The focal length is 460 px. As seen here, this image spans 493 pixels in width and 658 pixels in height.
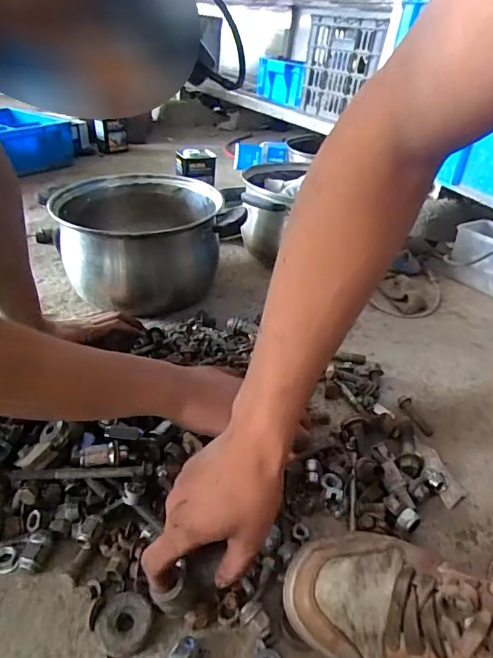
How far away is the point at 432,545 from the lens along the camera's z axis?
450 mm

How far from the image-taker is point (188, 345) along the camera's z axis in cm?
66.1

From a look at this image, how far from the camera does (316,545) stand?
37.7 cm

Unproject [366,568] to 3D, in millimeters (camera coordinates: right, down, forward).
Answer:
(94, 186, 358)

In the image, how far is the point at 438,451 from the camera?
552mm

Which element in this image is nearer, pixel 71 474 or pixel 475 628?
pixel 475 628

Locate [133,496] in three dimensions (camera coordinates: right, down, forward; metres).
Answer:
(-0.103, 0.153, 0.420)

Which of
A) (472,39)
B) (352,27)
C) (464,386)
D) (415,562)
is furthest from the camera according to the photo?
(352,27)

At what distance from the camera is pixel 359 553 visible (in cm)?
36.3

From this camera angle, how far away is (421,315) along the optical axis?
2.636ft

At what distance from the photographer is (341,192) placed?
27.4cm

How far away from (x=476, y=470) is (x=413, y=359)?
0.692 feet

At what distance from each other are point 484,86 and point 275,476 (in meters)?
0.260

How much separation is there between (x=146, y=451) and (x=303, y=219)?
315mm

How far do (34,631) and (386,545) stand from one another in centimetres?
28.8

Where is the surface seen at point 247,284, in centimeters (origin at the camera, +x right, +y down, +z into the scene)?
(0.2, -8.6, 88.1)

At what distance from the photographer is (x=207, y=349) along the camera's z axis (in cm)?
66.4

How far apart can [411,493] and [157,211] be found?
0.676 meters

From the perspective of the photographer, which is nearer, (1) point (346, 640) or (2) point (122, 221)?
(1) point (346, 640)

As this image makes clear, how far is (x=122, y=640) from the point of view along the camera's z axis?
35.0 centimetres

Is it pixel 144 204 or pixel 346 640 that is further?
pixel 144 204

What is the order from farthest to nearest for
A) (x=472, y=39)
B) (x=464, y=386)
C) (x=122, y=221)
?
1. (x=122, y=221)
2. (x=464, y=386)
3. (x=472, y=39)
